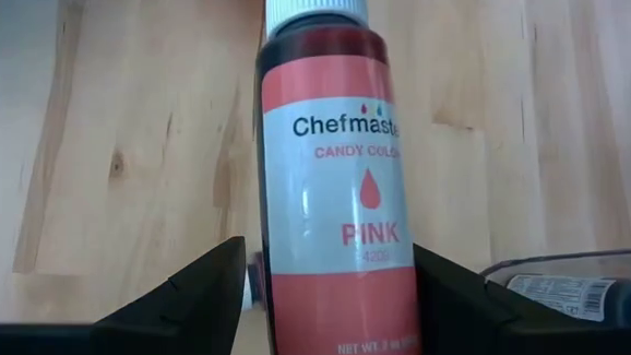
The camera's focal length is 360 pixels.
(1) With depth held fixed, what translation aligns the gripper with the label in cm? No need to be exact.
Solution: right 0 cm, up 3 cm
